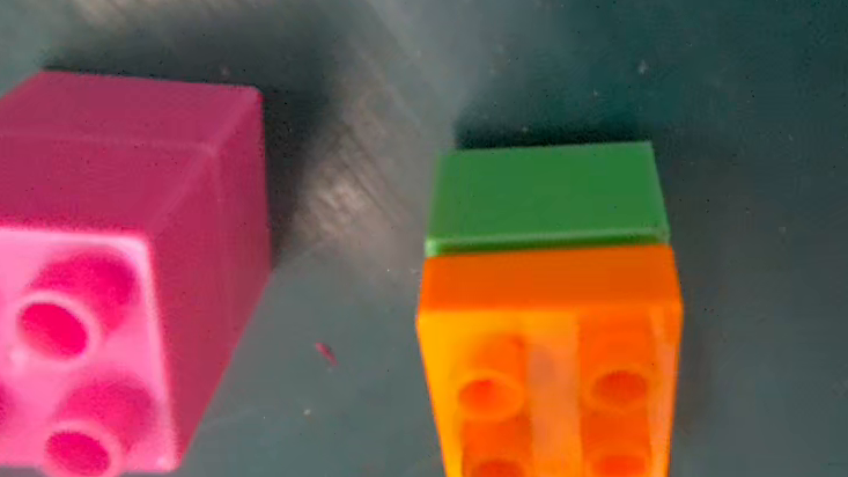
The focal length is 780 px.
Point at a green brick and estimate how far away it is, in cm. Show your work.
Pixel: (547, 198)
Edge pixels: (431, 203), (662, 189)
Size in pixels = √((662 - 431)² + (203 - 189)²) = 231 px
Real size ≈ 3.3 cm
Depth = focal length × real size / size in pixels = 780 × 3.3 / 231 = 11.1 cm
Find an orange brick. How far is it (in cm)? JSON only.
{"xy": [552, 417], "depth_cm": 10.4}
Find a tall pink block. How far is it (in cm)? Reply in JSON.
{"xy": [48, 273], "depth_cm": 8.2}
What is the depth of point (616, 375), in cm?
10.2
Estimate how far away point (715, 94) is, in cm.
12.3
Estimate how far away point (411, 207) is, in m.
0.127
